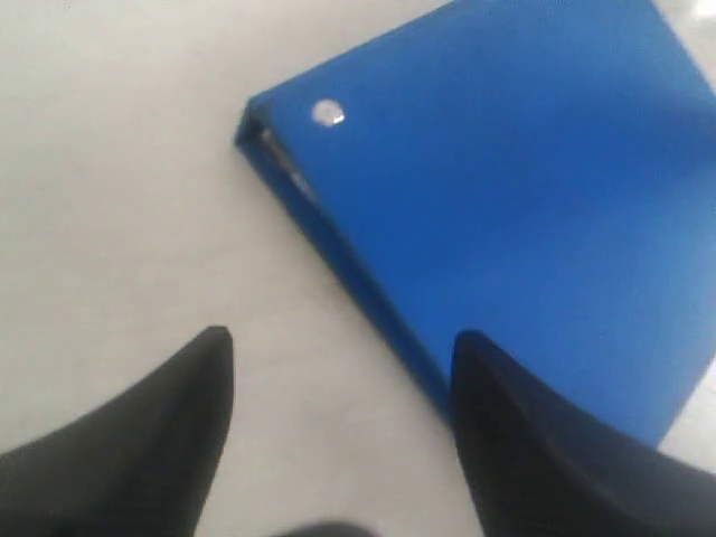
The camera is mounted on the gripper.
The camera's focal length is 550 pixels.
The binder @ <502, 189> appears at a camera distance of 18 cm.
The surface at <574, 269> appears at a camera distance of 18 cm.
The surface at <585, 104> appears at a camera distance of 20 cm.
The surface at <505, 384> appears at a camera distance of 9 cm.
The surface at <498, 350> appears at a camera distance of 11 cm.
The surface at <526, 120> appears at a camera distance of 19 cm.
